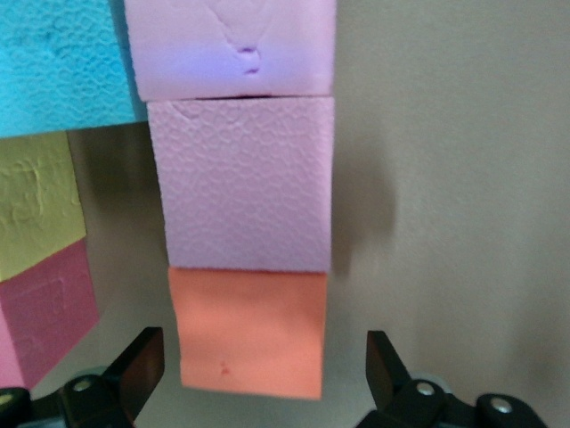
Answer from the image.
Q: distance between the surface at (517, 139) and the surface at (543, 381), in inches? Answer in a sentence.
The distance from the surface at (517, 139) to the surface at (543, 381) is 5.6 in.
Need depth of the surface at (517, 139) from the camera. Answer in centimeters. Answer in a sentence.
Measured from the camera, the surface at (517, 139) is 15.7 cm away.
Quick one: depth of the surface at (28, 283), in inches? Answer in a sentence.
The depth of the surface at (28, 283) is 6.2 in.
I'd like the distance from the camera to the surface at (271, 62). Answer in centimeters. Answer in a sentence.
From the viewpoint of this photo, the surface at (271, 62) is 10.2 cm away.
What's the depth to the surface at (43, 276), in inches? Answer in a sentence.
Measured from the camera, the surface at (43, 276) is 6.6 in away.
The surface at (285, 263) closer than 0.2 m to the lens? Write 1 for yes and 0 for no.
1
